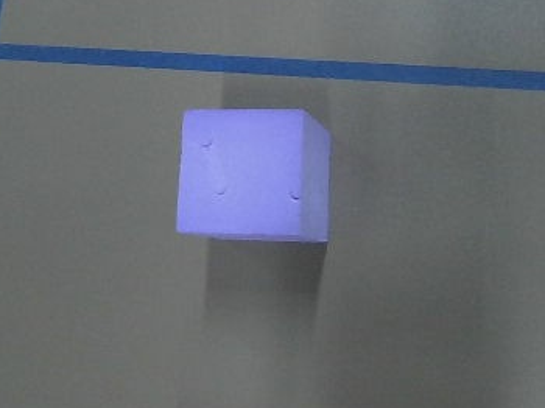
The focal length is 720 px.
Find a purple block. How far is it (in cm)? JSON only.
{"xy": [253, 167], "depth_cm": 34.0}
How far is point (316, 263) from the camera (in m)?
0.391
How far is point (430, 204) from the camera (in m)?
0.384
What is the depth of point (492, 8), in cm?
39.2
